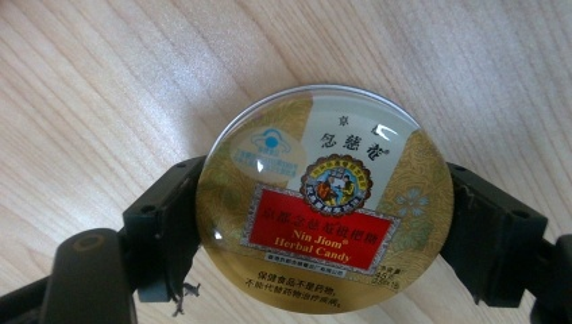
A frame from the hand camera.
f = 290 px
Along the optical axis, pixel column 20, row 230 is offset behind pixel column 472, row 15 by 3 centimeters.
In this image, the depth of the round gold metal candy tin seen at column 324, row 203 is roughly 7 centimeters.
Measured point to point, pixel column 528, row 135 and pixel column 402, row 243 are 6 centimeters apart.
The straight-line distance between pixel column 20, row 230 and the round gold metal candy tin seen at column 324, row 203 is 12 centimeters.
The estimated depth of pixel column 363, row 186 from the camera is 7 centimeters.
